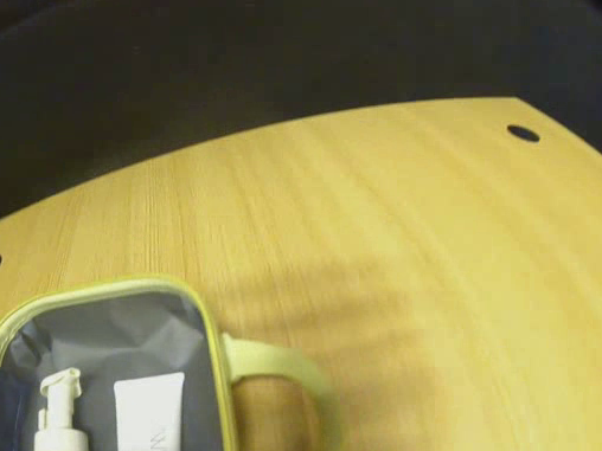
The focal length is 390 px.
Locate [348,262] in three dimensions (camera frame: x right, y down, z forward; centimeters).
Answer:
(4.5, 3.7, 35.3)

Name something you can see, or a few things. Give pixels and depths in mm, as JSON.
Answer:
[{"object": "wooden worktop", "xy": [418, 265], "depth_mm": 346}, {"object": "looped yellow handle", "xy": [294, 384], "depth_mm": 257}, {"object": "white pump bottle", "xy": [61, 437], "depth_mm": 183}]

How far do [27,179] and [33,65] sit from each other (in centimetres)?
20.1

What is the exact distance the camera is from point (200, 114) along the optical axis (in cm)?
46.9

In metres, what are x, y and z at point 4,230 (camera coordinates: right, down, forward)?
(-0.439, -0.017, 0.451)

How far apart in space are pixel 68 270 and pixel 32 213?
0.607 feet

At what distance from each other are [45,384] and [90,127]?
1.168ft

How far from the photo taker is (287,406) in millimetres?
245

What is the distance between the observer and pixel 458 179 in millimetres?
446

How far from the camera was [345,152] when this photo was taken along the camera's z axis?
494 mm

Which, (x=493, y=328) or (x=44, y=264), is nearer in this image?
(x=493, y=328)

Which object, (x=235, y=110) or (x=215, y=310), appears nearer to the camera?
(x=215, y=310)

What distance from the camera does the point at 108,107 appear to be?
407mm

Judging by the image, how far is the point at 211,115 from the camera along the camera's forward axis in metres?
0.48

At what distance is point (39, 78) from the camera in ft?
1.10

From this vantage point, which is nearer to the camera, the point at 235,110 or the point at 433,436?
the point at 433,436

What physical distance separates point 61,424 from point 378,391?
0.24m

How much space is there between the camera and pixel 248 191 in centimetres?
44.5
